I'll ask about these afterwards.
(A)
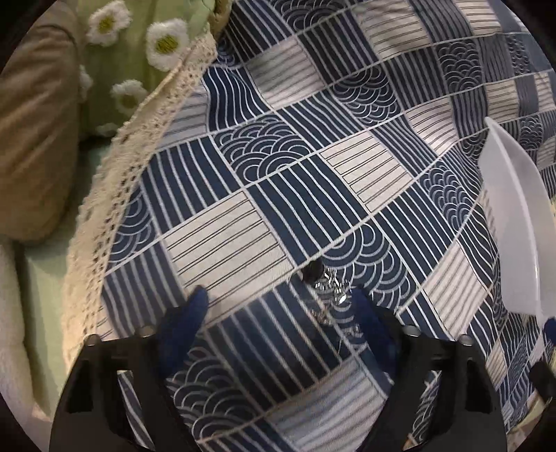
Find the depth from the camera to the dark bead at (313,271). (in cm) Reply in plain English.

The dark bead at (313,271) appears at a camera distance of 13.0 centimeters.

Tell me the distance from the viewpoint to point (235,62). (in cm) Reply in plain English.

The picture puts point (235,62) at a depth of 18.2 centimeters.

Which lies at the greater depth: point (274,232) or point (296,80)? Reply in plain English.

Given point (274,232) and point (296,80), the farther one from the lens is point (296,80).

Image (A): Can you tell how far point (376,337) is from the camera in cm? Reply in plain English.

Point (376,337) is at a depth of 7.9 centimeters.

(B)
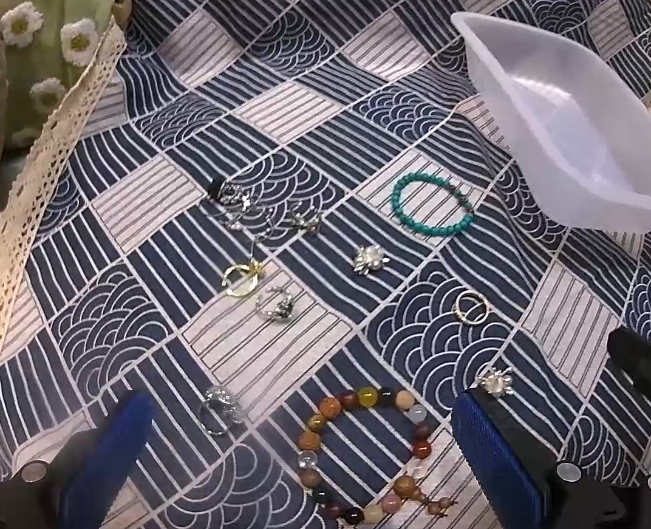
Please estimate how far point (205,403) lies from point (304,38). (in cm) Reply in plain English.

The real-world distance between point (205,403) and point (304,38) is approximately 36.5 centimeters.

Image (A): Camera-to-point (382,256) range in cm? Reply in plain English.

Point (382,256) is at a depth of 14.8 centimeters.

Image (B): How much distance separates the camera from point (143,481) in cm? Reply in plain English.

The distance from the camera to point (143,481) is 15.6 centimeters.

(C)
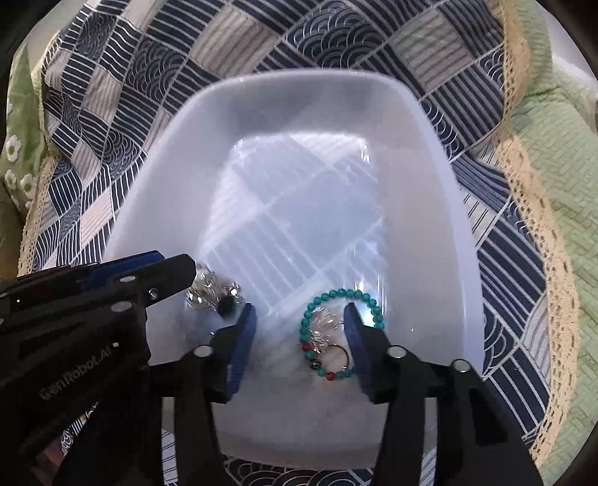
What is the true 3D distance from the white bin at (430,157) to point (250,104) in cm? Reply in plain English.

Measured in 3D, the distance from the white bin at (430,157) to point (250,104) is 18.2 centimeters.

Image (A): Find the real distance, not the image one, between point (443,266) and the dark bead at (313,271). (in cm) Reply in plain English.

The 3D distance between point (443,266) and the dark bead at (313,271) comes to 12.7 centimeters.

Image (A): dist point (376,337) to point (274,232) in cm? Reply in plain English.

The Euclidean distance from point (376,337) to point (274,232) measures 9.7 centimeters.

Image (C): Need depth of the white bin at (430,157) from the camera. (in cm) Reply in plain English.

The white bin at (430,157) is at a depth of 11.3 centimeters.

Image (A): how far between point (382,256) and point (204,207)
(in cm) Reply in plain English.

In the real scene, point (382,256) and point (204,207) are separated by 14.0 centimeters, point to point.

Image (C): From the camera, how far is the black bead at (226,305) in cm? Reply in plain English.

The distance from the camera to the black bead at (226,305) is 15.4 centimeters.

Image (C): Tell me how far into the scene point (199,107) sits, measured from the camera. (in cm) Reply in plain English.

The distance between the lens and point (199,107) is 17.8 centimeters.

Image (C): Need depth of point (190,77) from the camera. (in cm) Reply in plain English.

From the lens, point (190,77) is about 18.1 centimeters away.

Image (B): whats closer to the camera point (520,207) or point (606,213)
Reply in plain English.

Of point (520,207) and point (606,213), the camera is closer to point (606,213).

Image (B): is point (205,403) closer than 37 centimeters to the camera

yes

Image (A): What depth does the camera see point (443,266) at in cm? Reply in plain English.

The estimated depth of point (443,266) from the camera is 14.6 centimeters.

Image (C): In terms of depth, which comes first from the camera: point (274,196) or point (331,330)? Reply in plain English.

Between point (274,196) and point (331,330), the lens is nearest to point (331,330).

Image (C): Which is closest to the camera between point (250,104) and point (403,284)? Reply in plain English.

Between point (403,284) and point (250,104), the nearer to the camera turns out to be point (403,284).

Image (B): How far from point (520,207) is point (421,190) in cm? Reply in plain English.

In the real scene, point (421,190) and point (520,207) are separated by 8.3 centimeters, point to point.

